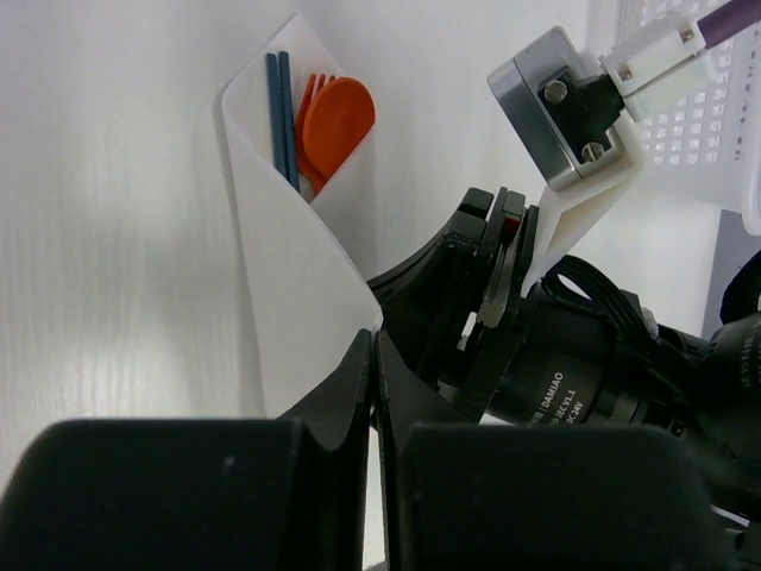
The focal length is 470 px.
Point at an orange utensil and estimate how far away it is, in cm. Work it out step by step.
Position in the image: (338, 117)
Edge pixels: (307, 158), (363, 87)
Span in pixels = sqrt((363 - 307)^2 + (158 - 87)^2) = 90 px
Real span: about 4.6 cm
Depth = focal length * real span / span in pixels = 470 * 4.6 / 90 = 24.0 cm
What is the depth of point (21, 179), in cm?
16.6
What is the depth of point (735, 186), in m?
0.317
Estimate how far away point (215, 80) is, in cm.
19.8
